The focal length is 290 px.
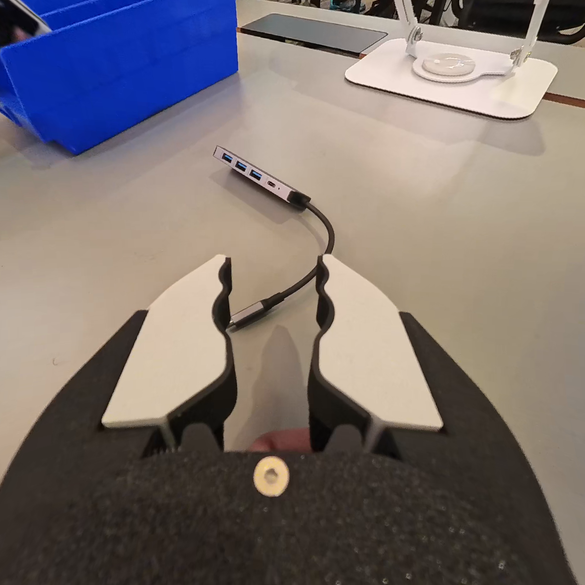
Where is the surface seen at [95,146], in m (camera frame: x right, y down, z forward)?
(-0.231, -0.171, 0.310)

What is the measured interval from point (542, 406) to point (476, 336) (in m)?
0.044

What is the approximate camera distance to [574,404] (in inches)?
6.50

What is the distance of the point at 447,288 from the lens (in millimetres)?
204

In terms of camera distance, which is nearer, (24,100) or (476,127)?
(24,100)

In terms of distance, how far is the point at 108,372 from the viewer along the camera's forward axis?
0.230 feet

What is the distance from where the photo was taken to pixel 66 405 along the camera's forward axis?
6.2 centimetres

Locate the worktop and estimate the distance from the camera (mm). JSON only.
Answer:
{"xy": [450, 234], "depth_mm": 231}

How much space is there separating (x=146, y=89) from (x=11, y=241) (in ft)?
0.740

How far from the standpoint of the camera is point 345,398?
68 mm

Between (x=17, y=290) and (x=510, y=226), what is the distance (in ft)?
1.269

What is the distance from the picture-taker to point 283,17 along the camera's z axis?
52.6cm

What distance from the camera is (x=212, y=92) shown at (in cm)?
37.3

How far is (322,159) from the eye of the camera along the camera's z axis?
286 mm

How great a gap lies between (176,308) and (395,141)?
0.991 feet

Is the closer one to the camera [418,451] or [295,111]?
[418,451]

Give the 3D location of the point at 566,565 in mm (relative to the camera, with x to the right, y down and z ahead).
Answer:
(41, 41, 48)

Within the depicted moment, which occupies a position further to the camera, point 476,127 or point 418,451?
point 476,127
